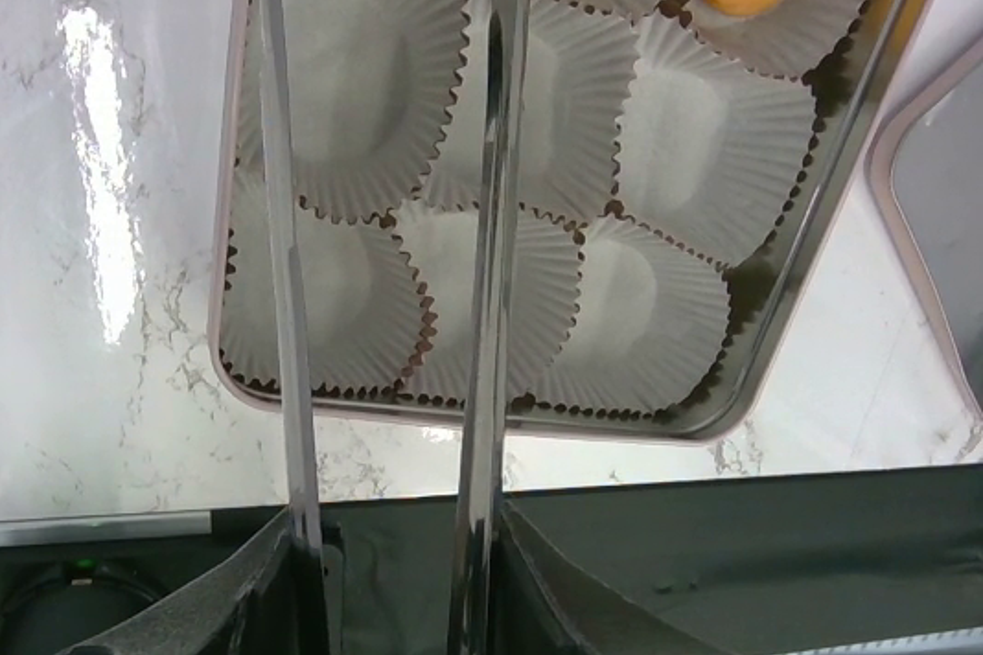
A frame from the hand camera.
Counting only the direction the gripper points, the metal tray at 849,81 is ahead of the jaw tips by 14.1 cm.
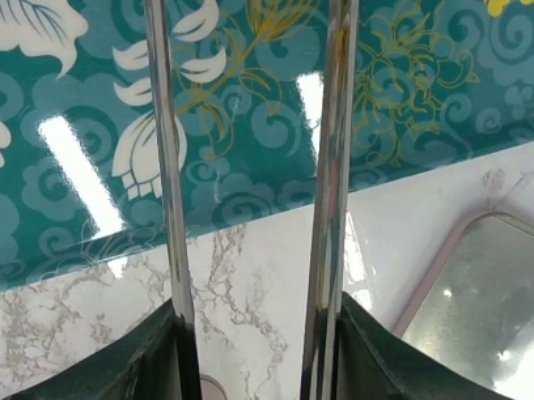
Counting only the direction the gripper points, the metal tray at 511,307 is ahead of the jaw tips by 8.0 cm.
